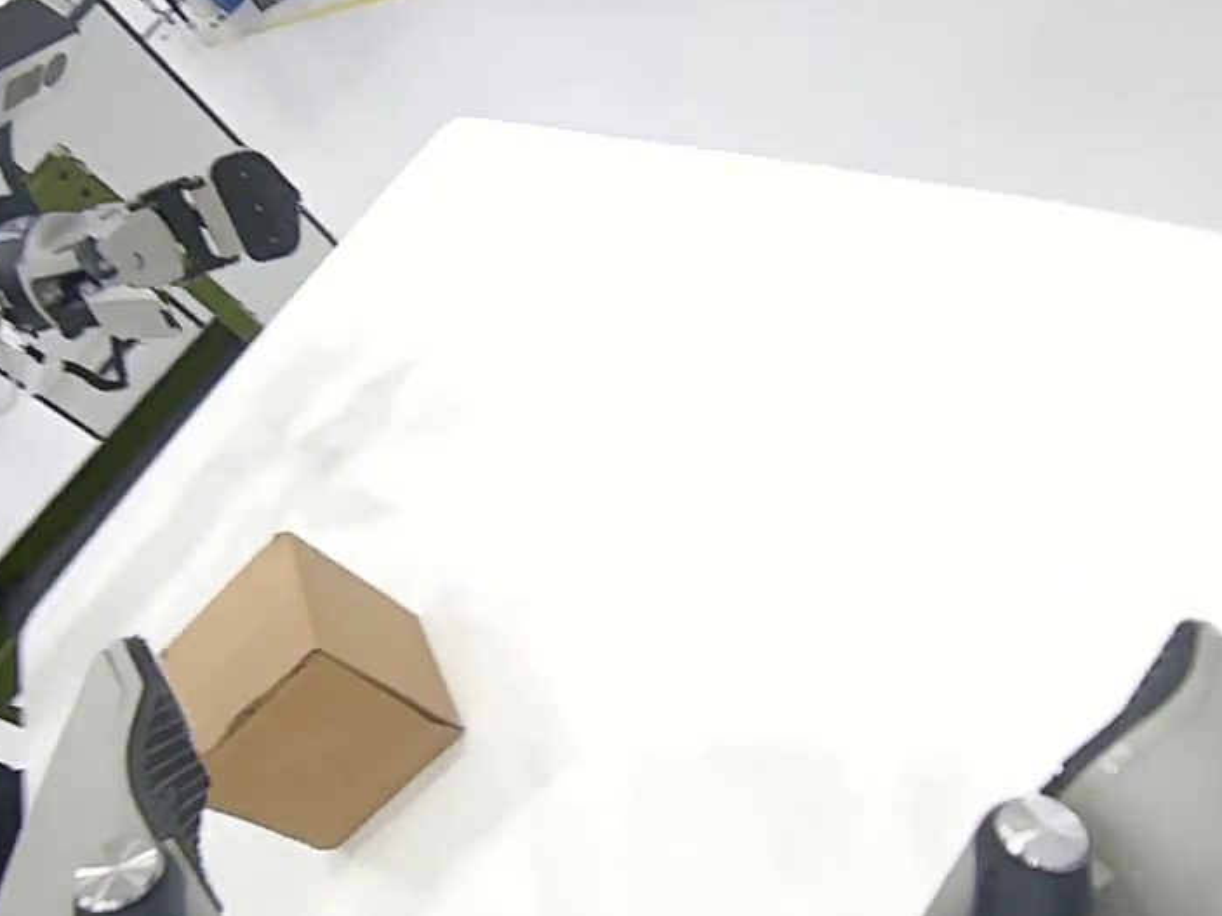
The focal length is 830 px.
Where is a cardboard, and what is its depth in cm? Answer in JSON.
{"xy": [313, 694], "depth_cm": 30.2}
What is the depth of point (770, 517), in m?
0.310
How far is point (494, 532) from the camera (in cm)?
40.0
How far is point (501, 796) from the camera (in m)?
0.318
